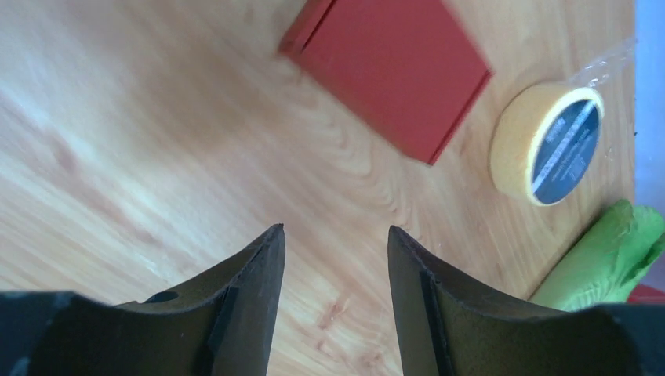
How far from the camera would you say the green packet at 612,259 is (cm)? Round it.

41 centimeters.

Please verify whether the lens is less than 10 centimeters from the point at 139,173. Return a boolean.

False

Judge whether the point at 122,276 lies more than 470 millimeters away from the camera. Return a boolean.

False

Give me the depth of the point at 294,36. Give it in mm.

176 millimeters.

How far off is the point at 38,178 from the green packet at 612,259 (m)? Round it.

0.55 meters.

